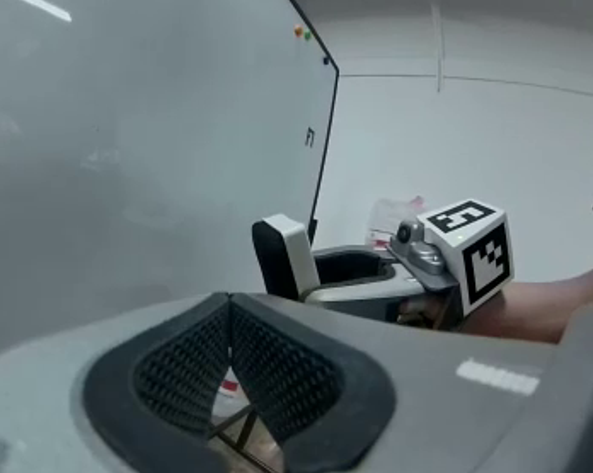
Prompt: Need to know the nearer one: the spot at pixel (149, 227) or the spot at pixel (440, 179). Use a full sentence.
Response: Comparing the spot at pixel (149, 227) and the spot at pixel (440, 179), the smaller distance from the camera belongs to the spot at pixel (149, 227).

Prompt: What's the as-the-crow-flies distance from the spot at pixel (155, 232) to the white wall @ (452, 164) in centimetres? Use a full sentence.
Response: The segment joining the spot at pixel (155, 232) and the white wall @ (452, 164) has a length of 154.1 cm.

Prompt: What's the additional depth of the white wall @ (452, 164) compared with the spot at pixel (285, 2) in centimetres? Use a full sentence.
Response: Taking the spot at pixel (285, 2) as the reference, the white wall @ (452, 164) is farther away by 87.9 cm.

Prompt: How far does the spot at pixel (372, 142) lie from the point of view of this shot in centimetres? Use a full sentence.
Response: The camera's distance to the spot at pixel (372, 142) comes out to 150.2 cm.

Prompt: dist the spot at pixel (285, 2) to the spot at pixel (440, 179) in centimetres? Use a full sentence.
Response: The actual distance between the spot at pixel (285, 2) and the spot at pixel (440, 179) is close to 124.2 cm.

